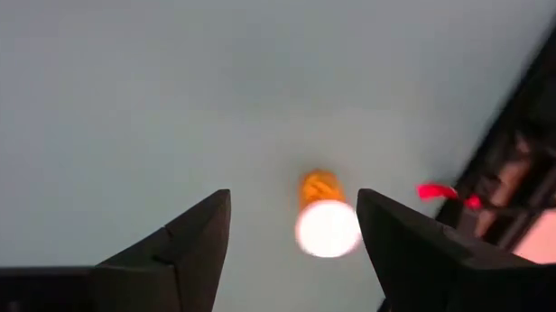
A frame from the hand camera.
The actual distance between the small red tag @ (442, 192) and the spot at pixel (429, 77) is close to 0.10 m.
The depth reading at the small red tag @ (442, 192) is 0.26 m.
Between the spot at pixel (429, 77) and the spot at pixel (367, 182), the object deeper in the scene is the spot at pixel (367, 182).
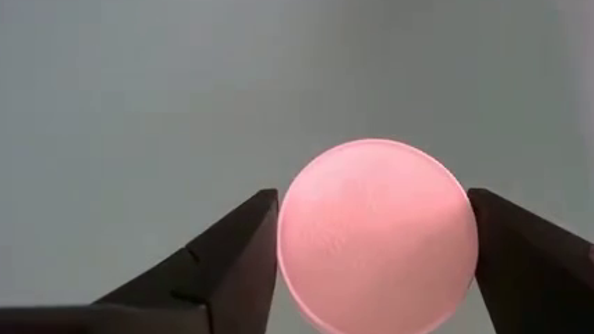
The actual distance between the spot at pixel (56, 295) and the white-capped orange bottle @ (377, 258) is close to 0.26 m.
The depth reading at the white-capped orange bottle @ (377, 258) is 0.10 m.
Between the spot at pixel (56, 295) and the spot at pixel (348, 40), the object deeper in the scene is the spot at pixel (348, 40).
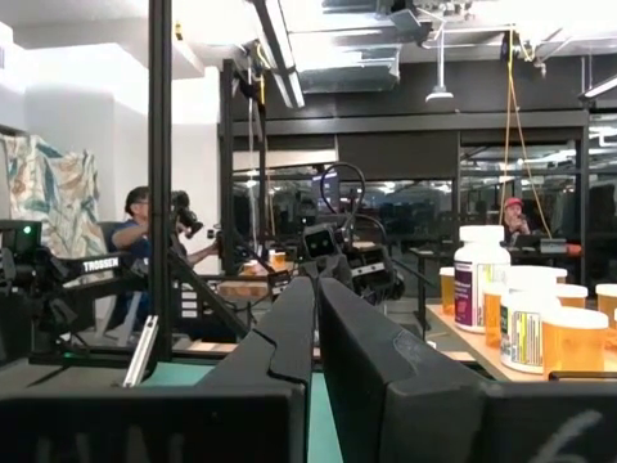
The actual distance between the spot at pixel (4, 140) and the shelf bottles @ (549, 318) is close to 3.55 m.
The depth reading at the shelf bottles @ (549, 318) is 0.34 m.
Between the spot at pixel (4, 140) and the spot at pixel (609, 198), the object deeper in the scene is the spot at pixel (609, 198).
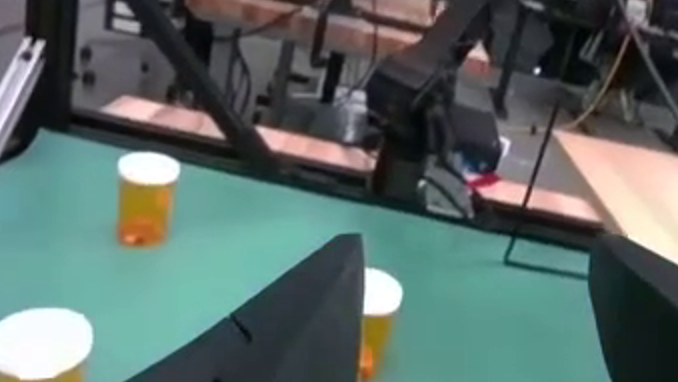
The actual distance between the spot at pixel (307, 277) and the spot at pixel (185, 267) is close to 0.48 m.
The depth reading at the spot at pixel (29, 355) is 0.35 m.
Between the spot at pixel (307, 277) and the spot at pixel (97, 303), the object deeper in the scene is the spot at pixel (97, 303).
